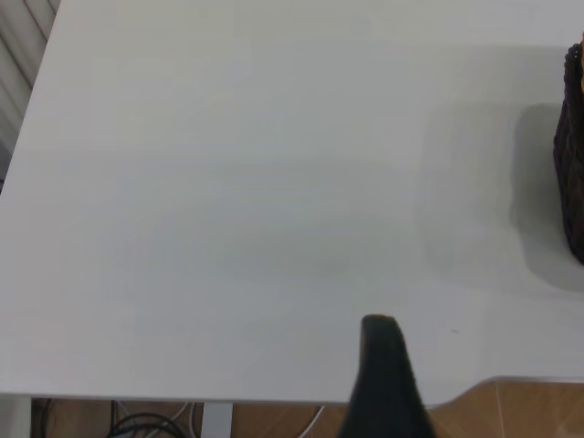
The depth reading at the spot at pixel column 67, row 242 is 51.9 centimetres.
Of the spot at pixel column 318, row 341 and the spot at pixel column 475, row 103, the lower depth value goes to the spot at pixel column 318, row 341.
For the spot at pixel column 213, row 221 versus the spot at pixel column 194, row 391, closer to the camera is the spot at pixel column 194, row 391.
